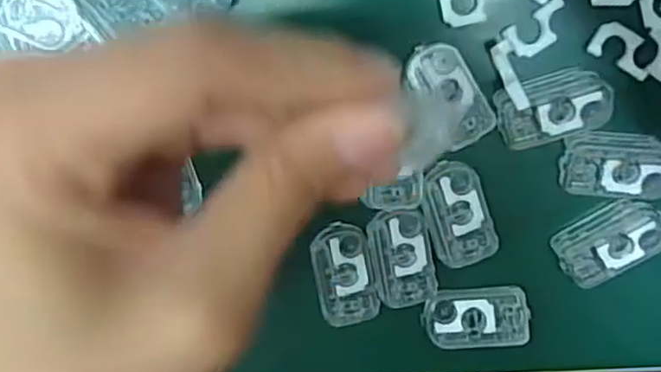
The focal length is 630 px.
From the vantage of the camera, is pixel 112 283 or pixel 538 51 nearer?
pixel 112 283

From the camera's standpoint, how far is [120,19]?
0.21 meters

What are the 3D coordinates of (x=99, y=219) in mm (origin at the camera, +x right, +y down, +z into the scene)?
(-40, 6, 109)

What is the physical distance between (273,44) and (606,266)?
169mm

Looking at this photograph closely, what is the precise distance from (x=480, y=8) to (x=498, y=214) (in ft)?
0.24

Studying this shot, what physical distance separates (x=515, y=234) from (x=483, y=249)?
1.3 centimetres

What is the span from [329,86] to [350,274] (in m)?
0.13

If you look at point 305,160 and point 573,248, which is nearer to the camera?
point 305,160

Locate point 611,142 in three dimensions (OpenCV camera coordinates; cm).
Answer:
(9.4, -1.5, 21.4)

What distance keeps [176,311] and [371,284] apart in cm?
13.0

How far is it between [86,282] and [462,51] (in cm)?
14.7

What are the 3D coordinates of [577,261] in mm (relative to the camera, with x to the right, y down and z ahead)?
(86, 25, 228)

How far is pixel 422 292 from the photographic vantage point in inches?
9.39

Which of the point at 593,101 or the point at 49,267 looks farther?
the point at 593,101

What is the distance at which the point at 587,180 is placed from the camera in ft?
0.72

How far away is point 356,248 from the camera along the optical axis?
0.23 metres

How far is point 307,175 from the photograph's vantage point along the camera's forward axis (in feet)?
0.41

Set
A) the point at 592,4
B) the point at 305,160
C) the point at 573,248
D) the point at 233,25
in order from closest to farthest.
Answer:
1. the point at 233,25
2. the point at 305,160
3. the point at 592,4
4. the point at 573,248

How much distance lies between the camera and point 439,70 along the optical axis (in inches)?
8.23

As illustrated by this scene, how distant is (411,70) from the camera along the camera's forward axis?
0.21m

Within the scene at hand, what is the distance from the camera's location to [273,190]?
12.2 cm

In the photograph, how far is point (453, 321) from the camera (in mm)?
237

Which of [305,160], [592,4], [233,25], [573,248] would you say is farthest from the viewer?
[573,248]
